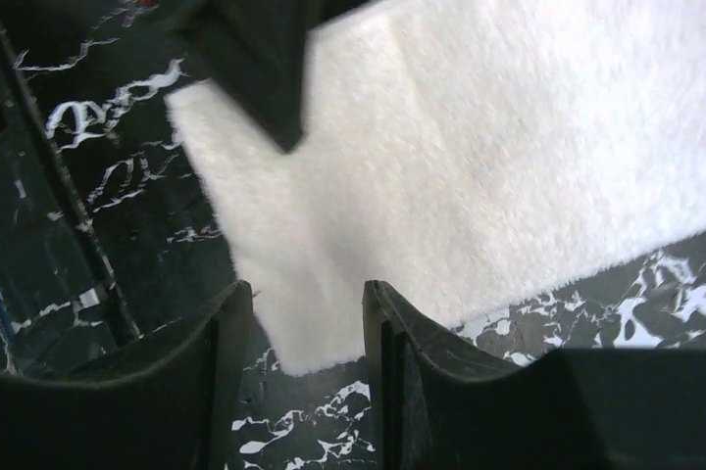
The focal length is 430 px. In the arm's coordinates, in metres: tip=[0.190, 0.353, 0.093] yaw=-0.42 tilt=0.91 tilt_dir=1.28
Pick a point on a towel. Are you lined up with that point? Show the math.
Towel: at (521, 151)
Going straight down, the gripper lands at: (330, 276)
Error right in the image ≈ 0.089 m
Error up in the image ≈ 0.060 m
Image right, in the arm's axes = (cos(yaw), sin(yaw)) = (cos(-0.42), sin(-0.42)) = (0.913, -0.408)
Image up, in the arm's axes = (-sin(yaw), cos(yaw)) = (0.408, 0.913)
Move = error right × image right + error up × image up = 0.089 × (0.913, -0.408) + 0.060 × (0.408, 0.913) = (0.106, 0.018) m
New position = tip + move = (0.190, 0.353) + (0.106, 0.018) = (0.296, 0.371) m
Distance to move = √(0.106² + 0.018²) = 0.108 m
Lined up (within 0.02 m)? 0.108 ≥ 0.02, so no
